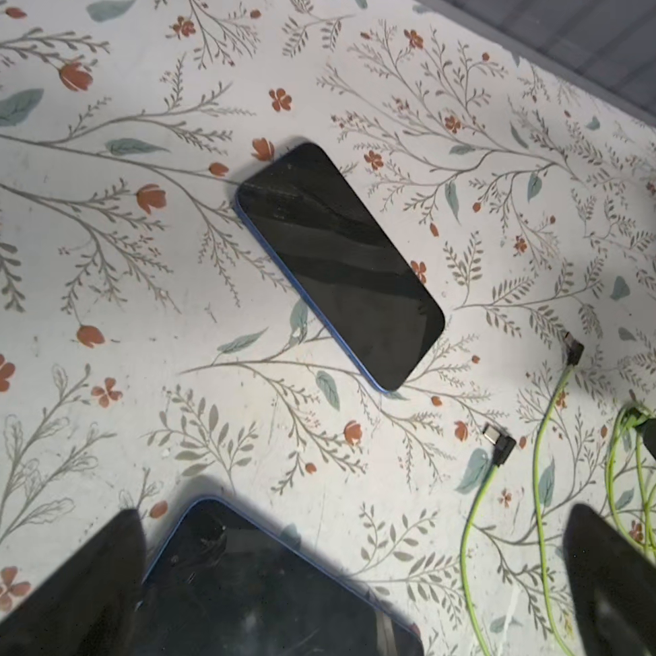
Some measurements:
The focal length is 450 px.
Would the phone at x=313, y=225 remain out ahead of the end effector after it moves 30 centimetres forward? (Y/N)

N

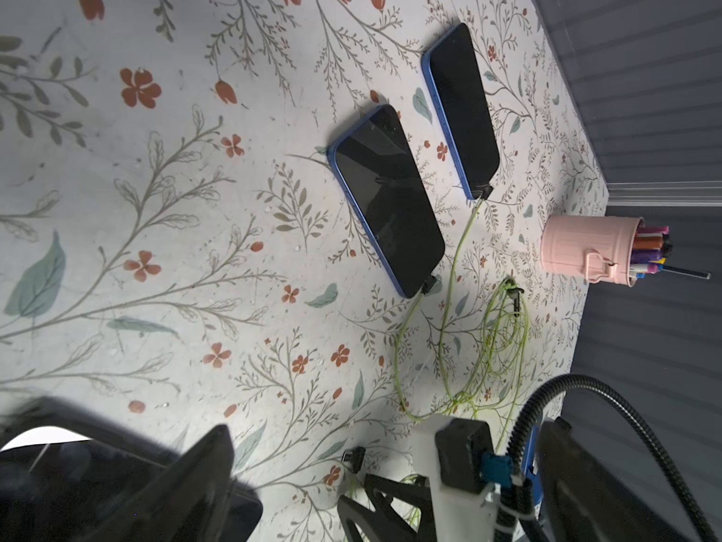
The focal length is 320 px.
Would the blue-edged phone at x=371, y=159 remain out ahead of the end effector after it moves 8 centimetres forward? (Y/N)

Y

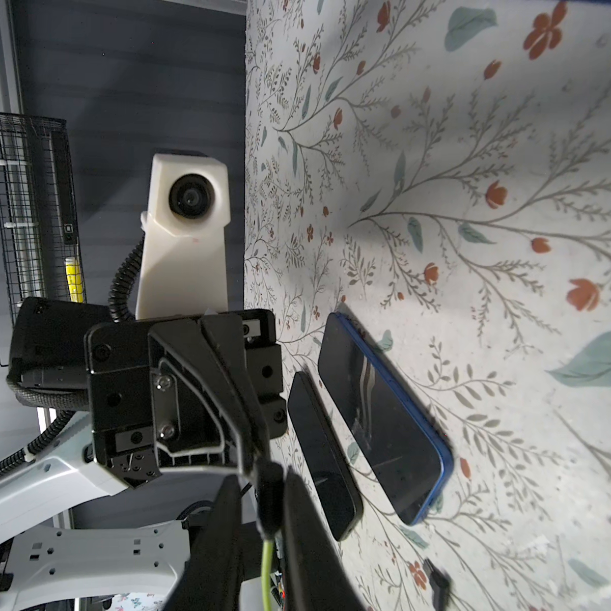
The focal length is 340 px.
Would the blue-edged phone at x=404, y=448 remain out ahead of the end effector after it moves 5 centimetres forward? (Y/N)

Y

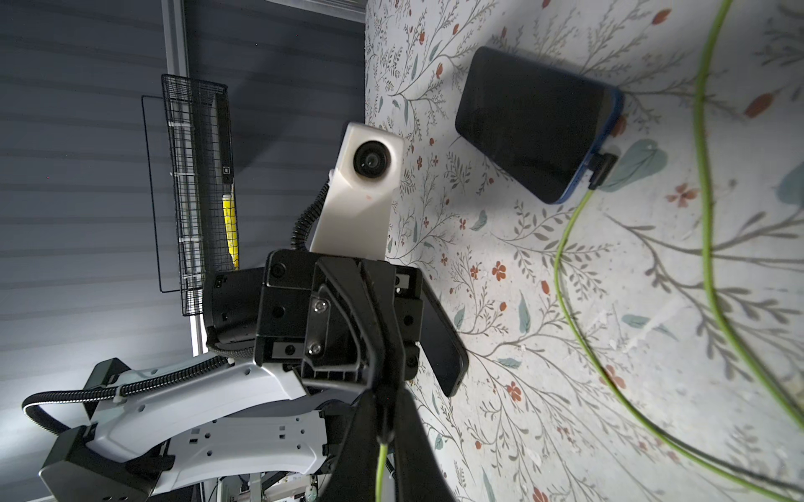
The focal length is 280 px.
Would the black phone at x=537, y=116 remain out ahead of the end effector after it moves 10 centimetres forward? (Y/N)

Y

